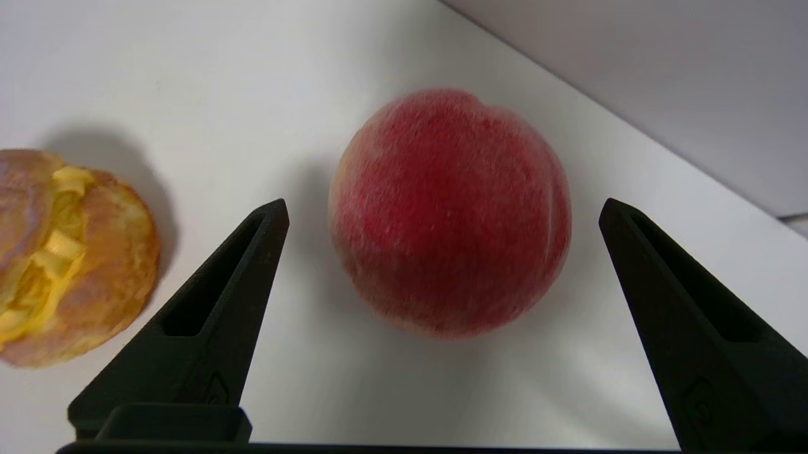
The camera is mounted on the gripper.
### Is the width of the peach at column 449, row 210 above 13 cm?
no

